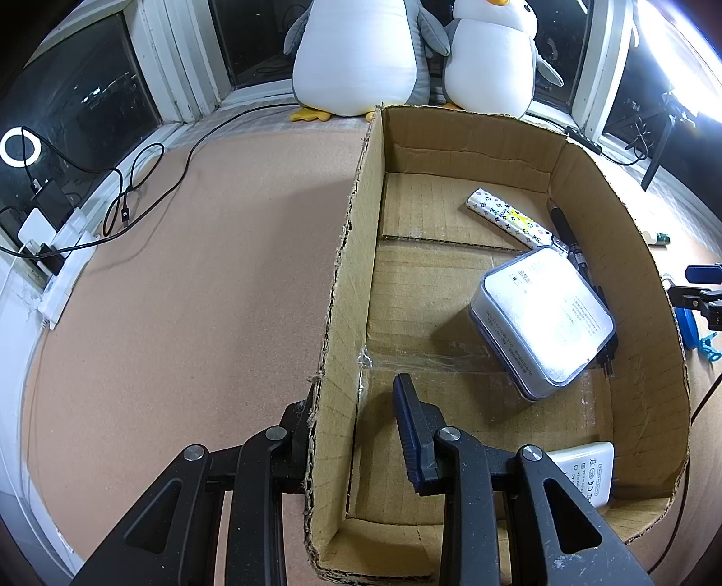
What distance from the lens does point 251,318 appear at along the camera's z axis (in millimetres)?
161

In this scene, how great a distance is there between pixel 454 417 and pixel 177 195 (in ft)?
1.09

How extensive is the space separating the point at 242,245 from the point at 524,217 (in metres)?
0.21

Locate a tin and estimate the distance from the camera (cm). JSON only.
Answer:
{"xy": [543, 322], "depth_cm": 11.4}

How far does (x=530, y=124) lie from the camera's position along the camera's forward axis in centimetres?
15.3

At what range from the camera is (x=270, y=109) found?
0.34 meters

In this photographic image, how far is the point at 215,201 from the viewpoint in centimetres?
22.3

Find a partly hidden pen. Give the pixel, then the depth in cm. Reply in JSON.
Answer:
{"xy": [564, 227], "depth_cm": 16.4}

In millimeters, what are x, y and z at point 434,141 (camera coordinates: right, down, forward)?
(57, -131, 187)

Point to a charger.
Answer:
(587,471)

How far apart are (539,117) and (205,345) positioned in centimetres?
53.1

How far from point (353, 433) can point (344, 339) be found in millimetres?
49

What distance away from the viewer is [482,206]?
0.17 meters

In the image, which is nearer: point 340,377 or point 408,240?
point 340,377

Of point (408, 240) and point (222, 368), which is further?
point (408, 240)

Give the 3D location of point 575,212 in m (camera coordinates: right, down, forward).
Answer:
(0.168, -0.074, 0.162)

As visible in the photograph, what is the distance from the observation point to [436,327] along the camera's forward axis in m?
0.15

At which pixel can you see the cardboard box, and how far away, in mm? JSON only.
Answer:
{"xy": [343, 288], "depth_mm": 99}

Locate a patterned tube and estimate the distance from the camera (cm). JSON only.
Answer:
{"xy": [507, 218], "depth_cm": 16.5}

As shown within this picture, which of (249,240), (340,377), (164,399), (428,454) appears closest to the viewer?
(428,454)

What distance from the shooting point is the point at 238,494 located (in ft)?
0.17

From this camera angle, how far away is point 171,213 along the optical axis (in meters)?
0.23
